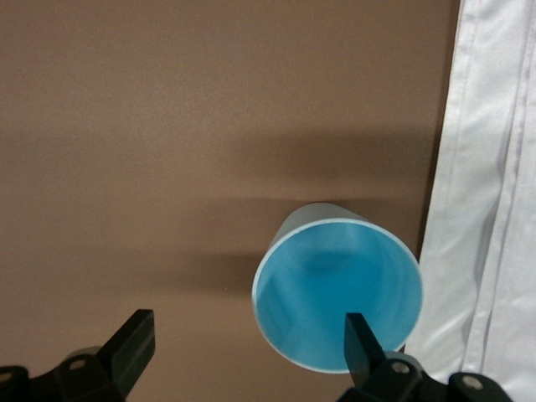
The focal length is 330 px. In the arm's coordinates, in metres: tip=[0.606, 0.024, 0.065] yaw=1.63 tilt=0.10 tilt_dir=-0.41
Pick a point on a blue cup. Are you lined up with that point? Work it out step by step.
Blue cup: pixel (332, 264)
Going straight down, the gripper lands at: (260, 275)
Error right in the image ≈ 0.051 m
Error up in the image ≈ 0.008 m
Image right, in the arm's axes = (cos(yaw), sin(yaw)) = (cos(1.63), sin(1.63)) = (-0.059, 0.998)
Image up, in the arm's axes = (-sin(yaw), cos(yaw)) = (-0.998, -0.059)
Move = error right × image right + error up × image up = 0.051 × (-0.059, 0.998) + 0.008 × (-0.998, -0.059) = (-0.011, 0.050) m
New position = tip + move = (0.606, 0.024) + (-0.011, 0.050) = (0.595, 0.074) m
Distance to move = √((-0.011)² + 0.050²) = 0.051 m
Lined up (within 0.02 m)? 0.051 ≥ 0.02, so no
